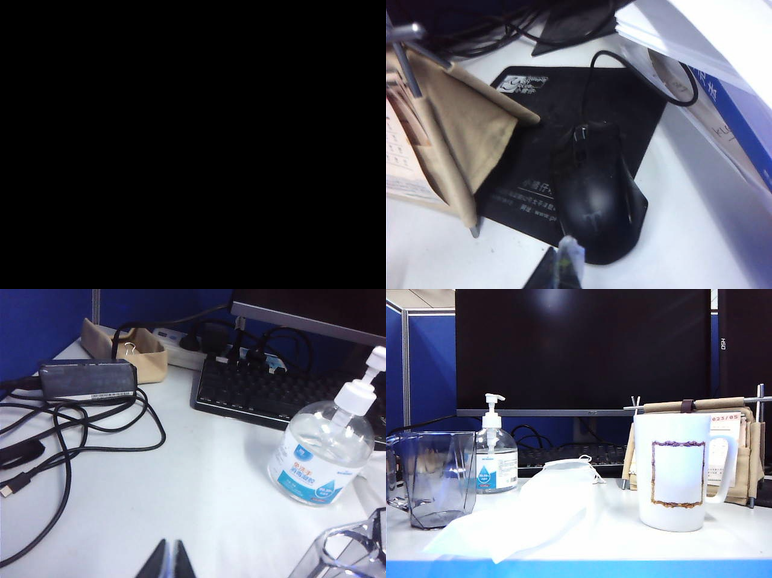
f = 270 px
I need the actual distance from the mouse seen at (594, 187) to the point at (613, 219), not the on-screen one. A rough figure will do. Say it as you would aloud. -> One inch.
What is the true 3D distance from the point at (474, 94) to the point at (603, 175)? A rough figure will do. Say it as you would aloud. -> Five inches.
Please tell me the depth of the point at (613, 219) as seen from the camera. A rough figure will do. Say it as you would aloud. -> Seven inches.
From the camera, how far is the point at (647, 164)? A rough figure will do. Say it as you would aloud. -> Nine inches.
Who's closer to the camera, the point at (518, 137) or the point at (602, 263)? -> The point at (602, 263).
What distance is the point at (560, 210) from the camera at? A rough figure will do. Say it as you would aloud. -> Seven inches.
